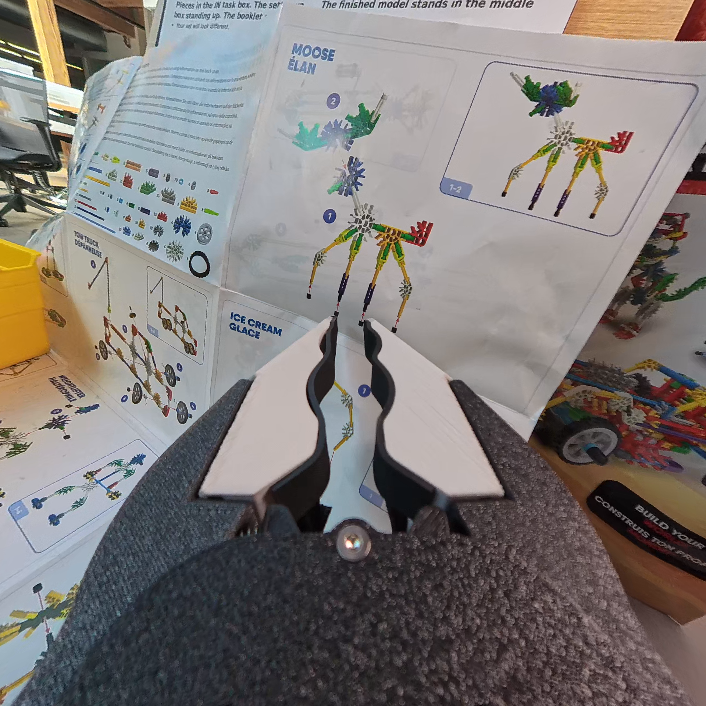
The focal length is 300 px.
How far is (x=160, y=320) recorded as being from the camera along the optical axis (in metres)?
0.221

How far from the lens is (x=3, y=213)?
2.377 meters

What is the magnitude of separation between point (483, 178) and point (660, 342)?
0.152m

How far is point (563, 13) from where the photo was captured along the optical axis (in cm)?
13.4

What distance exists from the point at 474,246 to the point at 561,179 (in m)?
0.039

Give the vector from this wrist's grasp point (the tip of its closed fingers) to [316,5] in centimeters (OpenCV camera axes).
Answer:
(-2.2, -19.8, 2.8)

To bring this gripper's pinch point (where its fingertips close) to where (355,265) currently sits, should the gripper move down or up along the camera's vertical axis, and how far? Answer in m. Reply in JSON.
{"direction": "up", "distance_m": 0.030}

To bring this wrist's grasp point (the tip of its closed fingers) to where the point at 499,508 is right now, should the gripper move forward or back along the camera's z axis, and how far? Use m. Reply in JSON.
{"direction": "back", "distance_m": 0.091}

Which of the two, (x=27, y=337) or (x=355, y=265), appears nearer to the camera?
(x=355, y=265)

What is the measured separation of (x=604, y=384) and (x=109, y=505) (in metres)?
0.336

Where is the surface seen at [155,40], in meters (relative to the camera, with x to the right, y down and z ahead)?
(-0.154, -0.244, 0.231)

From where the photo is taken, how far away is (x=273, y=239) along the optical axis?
0.164 metres

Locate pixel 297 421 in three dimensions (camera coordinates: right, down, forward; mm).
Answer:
(-15, 19, 81)

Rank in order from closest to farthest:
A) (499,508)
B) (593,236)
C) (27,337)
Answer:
1. (499,508)
2. (593,236)
3. (27,337)

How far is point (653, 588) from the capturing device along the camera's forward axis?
19.8 cm

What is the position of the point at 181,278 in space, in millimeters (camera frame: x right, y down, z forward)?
(-115, -50, 198)

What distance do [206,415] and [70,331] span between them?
0.315 m

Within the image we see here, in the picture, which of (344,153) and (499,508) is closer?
(499,508)

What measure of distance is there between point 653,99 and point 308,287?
0.506 feet

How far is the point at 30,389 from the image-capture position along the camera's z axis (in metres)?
0.260

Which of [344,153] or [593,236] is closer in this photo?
[593,236]

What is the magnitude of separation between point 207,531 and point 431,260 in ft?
0.427

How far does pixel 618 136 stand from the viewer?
0.365ft

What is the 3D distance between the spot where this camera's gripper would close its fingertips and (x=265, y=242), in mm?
70

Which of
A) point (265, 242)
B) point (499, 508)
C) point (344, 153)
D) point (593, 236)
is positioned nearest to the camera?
point (499, 508)

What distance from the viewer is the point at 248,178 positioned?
0.166 m

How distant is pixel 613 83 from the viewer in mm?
110
